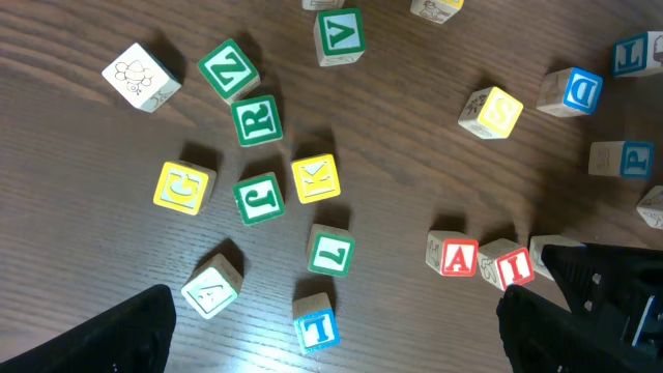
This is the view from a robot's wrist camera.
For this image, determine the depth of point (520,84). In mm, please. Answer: 287 mm.
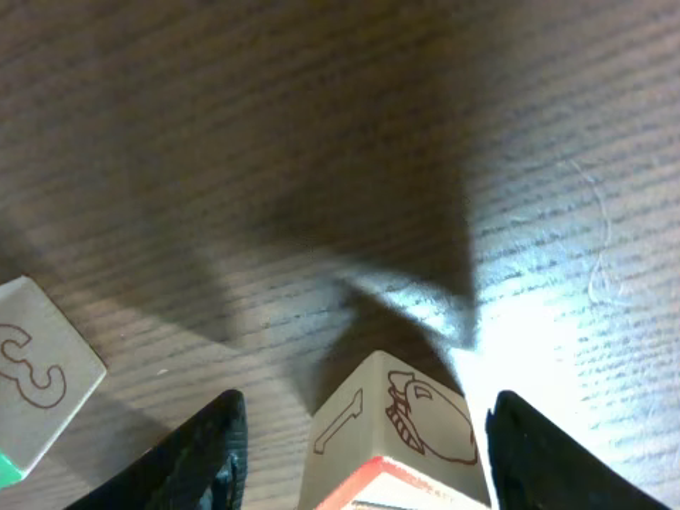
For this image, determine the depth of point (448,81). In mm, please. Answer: 79 mm.
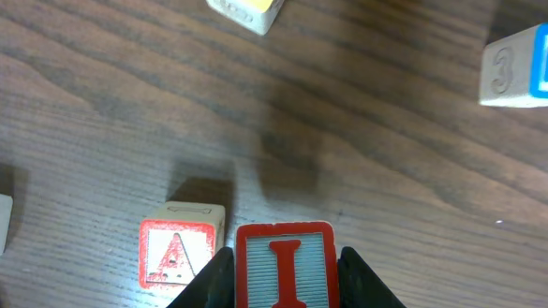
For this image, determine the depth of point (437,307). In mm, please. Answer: 155 mm.
